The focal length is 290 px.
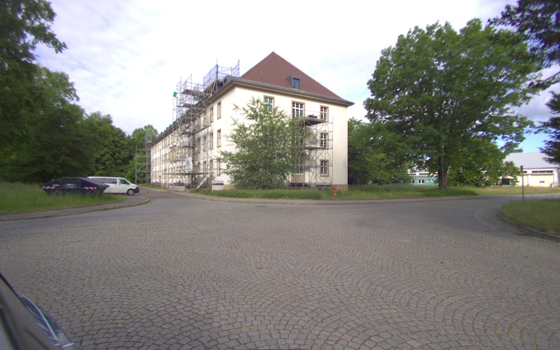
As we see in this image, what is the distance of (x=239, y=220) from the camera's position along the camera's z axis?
10.6m

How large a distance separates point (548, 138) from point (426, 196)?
9.62 metres

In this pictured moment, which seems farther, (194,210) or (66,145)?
(66,145)

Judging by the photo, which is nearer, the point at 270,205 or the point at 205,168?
the point at 270,205

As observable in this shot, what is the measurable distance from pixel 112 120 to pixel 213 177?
34.4 metres

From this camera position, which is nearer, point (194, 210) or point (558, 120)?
point (194, 210)

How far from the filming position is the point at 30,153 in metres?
39.7

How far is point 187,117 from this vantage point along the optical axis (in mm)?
42428

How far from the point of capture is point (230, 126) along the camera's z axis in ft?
108

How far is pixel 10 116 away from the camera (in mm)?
27813

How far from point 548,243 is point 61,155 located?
54.2 metres

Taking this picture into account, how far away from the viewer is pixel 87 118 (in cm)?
5115

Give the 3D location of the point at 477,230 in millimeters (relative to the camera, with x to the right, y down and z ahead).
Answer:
(6336, 1718, 9153)

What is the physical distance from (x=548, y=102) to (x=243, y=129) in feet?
76.2

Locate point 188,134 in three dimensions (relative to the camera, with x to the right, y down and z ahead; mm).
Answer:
(-13349, -5955, 44465)

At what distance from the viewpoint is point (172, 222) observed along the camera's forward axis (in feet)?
33.0

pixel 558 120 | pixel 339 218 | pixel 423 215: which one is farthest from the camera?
pixel 558 120

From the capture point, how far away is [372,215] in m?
12.6

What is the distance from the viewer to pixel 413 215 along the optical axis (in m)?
12.7

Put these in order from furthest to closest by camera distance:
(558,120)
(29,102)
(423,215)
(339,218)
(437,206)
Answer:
(29,102), (558,120), (437,206), (423,215), (339,218)

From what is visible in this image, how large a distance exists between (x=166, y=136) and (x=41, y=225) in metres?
61.4

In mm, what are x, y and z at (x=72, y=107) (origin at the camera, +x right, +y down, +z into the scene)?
(-35356, -11283, 50689)

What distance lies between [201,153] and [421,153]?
29.1m
